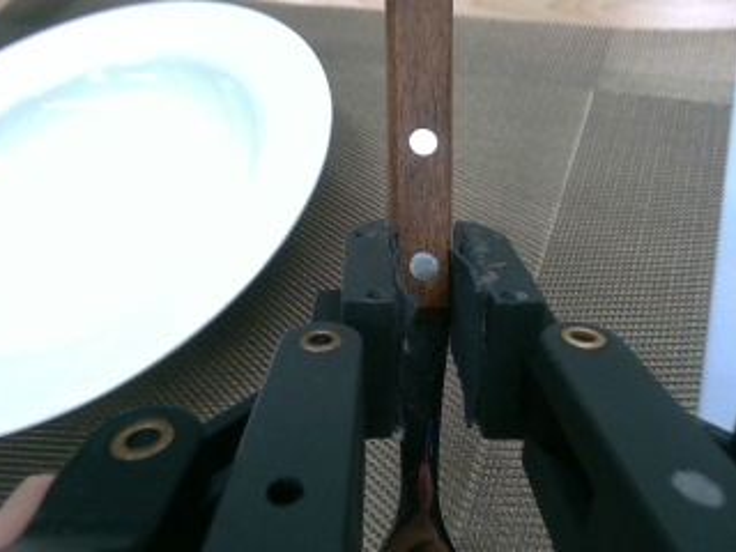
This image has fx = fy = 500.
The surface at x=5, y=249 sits 22 centimeters from the camera.
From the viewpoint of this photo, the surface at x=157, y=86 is 24 centimeters away.
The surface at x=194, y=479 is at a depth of 6 centimeters.
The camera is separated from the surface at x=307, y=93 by 19 centimeters.
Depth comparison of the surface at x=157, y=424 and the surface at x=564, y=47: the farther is the surface at x=564, y=47.
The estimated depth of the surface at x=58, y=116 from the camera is 24 centimeters.
